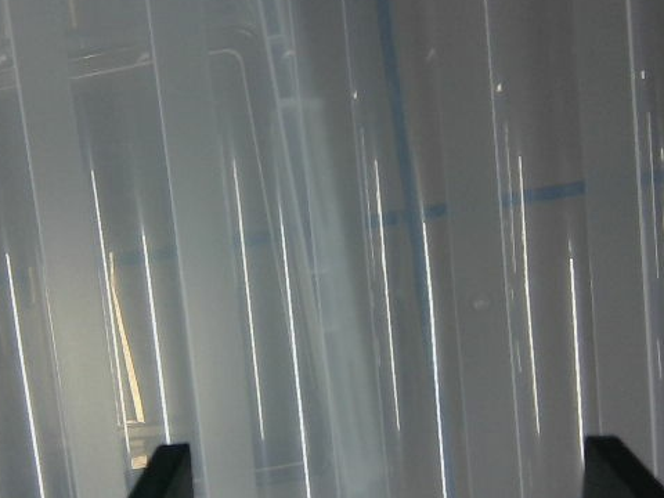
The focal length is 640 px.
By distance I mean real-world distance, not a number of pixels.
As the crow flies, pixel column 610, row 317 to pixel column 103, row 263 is 0.371 meters.
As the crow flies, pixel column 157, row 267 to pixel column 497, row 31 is 0.295 meters.
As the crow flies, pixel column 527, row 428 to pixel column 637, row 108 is 0.245 meters.
